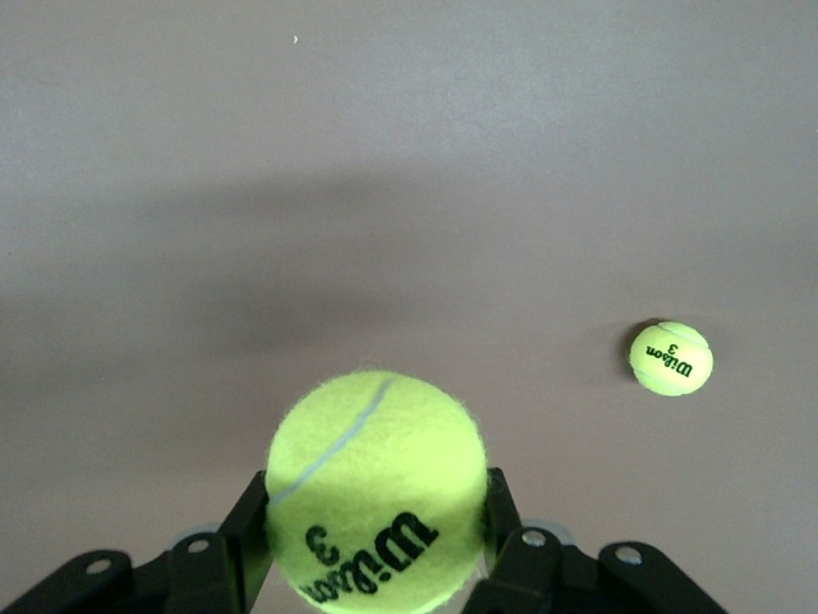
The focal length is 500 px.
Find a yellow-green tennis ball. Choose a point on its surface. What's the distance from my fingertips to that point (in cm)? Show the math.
Where the fingertips would meet: at (379, 489), depth ≈ 16.4 cm
Yellow-green tennis ball: at (376, 480), depth ≈ 11.3 cm
Forward = object depth - fingertip depth = 11.3 - 16.4 = -5.1 cm
Right of the fingertips ≈ 0.3 cm
Down from the fingertips ≈ -2.0 cm
Straight-line distance = √(forward² + right² + down²) = √((-5.1)² + 0.3² + (-2.0)²) = 5.5 cm
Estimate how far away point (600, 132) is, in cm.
42.5
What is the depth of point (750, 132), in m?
0.426
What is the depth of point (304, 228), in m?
0.447
